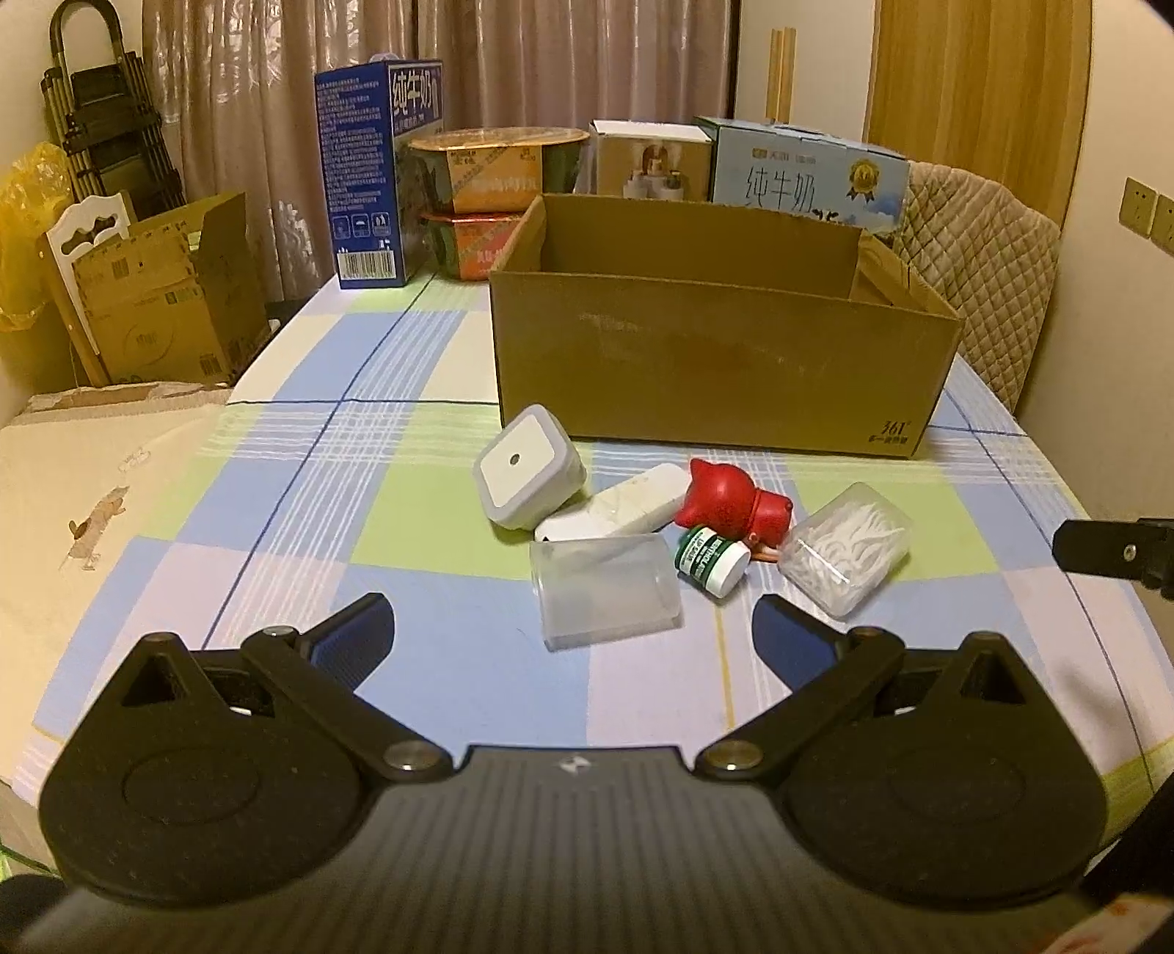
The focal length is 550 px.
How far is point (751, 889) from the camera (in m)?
0.038
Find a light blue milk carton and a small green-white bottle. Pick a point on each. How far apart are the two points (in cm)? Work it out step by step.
Light blue milk carton: pixel (808, 180), depth: about 54.7 cm
Small green-white bottle: pixel (709, 562), depth: about 28.2 cm
Difference in the image plane: about 44.2 cm
Depth difference = 54.7 - 28.2 = 26.5 cm
Straight-line distance = sqrt(difference in the image plane^2 + depth difference^2) = sqrt(44.2^2 + 26.5^2) = 51.5 cm
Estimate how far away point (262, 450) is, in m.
0.387
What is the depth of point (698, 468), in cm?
32.4
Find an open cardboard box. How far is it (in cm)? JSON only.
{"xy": [720, 360], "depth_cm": 34.6}
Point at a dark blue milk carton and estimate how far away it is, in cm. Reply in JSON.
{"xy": [378, 169], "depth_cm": 51.4}
